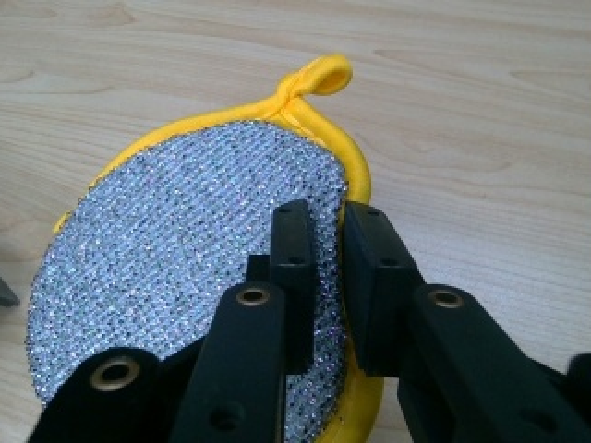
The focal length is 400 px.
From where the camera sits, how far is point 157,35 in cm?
26.9

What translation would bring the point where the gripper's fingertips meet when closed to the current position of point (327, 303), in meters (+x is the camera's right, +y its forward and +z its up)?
(0.000, -0.017, -0.011)

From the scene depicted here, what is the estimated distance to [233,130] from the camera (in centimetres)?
11.4

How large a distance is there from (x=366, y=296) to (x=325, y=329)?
0.017 m

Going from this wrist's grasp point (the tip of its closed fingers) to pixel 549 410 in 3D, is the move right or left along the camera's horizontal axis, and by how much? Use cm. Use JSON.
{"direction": "right", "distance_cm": 2.3}

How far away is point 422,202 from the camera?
191 millimetres

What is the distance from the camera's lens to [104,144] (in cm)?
23.0

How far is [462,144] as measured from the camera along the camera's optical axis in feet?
0.667

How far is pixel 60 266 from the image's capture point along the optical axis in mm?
102

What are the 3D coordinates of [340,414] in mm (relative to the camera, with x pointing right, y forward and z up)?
(10, 89, -43)

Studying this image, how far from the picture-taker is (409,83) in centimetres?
22.5

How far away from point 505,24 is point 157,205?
23.7cm

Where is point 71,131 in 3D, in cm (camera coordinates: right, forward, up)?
(-13.4, 23.8, 5.4)

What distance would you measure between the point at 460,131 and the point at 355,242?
5.78 inches

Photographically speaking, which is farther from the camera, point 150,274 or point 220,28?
point 220,28

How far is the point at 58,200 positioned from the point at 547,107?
10.41 inches

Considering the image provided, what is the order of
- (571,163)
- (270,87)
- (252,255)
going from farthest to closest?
(270,87)
(571,163)
(252,255)

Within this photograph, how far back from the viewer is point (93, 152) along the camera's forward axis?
22.9cm

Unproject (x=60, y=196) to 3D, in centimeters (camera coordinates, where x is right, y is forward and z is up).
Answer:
(-12.9, 21.7, 1.4)

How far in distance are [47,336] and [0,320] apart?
12.2 centimetres

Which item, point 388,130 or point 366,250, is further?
point 388,130

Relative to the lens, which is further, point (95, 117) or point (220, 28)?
point (220, 28)

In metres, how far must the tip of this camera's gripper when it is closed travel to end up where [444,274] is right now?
0.085

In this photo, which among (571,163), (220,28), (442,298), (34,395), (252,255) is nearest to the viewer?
(442,298)

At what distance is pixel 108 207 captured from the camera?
0.106m

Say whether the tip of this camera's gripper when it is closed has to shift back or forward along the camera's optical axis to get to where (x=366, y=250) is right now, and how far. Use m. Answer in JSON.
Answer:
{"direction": "back", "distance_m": 0.029}
